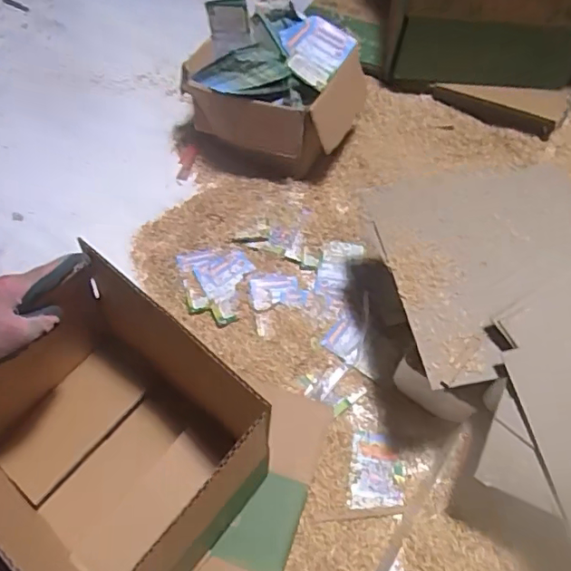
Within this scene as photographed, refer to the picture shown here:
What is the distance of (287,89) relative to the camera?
0.673 m

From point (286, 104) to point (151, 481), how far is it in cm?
46.6

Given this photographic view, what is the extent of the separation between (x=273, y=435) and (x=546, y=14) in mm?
637

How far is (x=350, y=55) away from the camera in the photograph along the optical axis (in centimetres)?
73.7

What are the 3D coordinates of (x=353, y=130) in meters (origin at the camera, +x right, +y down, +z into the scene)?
(0.098, -0.230, 0.817)

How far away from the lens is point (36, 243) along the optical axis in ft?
2.311

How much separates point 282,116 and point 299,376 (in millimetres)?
320

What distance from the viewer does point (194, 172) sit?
772 millimetres

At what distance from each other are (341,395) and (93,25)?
773mm

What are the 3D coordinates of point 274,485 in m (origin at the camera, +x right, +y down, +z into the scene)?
(-0.014, 0.210, 0.547)

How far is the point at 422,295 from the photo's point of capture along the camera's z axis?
1.743 ft

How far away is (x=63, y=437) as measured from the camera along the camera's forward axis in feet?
1.787

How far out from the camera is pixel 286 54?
713 mm

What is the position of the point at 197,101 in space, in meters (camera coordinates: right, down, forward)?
(-0.121, -0.243, 0.722)

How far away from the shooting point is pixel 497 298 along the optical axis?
1.694ft

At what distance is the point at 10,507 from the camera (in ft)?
1.656

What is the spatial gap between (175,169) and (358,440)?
448 mm

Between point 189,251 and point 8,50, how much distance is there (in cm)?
53.1
